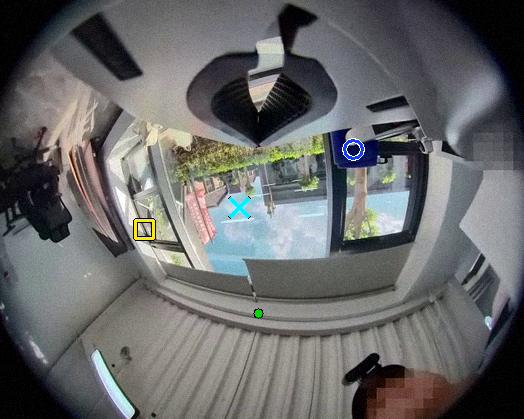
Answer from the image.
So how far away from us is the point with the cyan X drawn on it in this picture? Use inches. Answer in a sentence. The point with the cyan X drawn on it is at a depth of 46 inches.
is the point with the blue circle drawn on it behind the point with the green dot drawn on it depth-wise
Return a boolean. False
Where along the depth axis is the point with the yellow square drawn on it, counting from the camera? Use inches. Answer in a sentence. From the viewpoint of this photo, the point with the yellow square drawn on it is 63 inches away.
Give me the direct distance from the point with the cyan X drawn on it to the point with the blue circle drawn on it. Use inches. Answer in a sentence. The point with the cyan X drawn on it and the point with the blue circle drawn on it are 43 inches apart.
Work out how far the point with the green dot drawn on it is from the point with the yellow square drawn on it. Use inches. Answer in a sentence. The estimated distance from the point with the yellow square drawn on it to the point with the green dot drawn on it is 83 inches.
